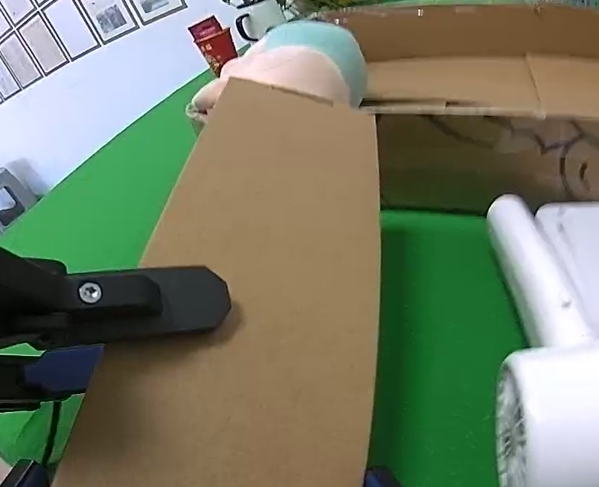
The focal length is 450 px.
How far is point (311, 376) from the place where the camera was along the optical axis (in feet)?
0.410

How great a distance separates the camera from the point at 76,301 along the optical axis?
96 millimetres

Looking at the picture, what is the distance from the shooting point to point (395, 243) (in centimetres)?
27.3

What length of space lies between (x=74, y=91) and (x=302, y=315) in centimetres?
229.7

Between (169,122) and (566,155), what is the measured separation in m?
0.558

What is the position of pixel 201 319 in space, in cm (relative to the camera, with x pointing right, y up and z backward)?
(-2.7, -2.1, -11.9)

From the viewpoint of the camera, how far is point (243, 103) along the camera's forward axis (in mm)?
205

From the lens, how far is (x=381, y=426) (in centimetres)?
17.8

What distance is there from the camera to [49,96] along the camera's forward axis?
2057mm

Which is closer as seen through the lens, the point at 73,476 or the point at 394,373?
the point at 73,476

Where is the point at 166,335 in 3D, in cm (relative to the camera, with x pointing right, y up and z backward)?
(-3.5, -2.4, -11.4)

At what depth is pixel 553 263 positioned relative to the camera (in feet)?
0.586

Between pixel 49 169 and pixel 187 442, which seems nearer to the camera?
pixel 187 442

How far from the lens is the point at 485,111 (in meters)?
0.226

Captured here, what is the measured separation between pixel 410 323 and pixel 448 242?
0.067 metres

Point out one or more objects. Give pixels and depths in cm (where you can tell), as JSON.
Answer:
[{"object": "white hair dryer", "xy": [583, 415], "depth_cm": 10.5}, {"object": "carton", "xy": [561, 87]}, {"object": "red packet", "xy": [213, 41], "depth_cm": 77.9}, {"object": "toy", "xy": [299, 51], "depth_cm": 33.2}]

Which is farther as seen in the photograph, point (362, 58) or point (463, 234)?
point (362, 58)

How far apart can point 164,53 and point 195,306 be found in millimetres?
1841
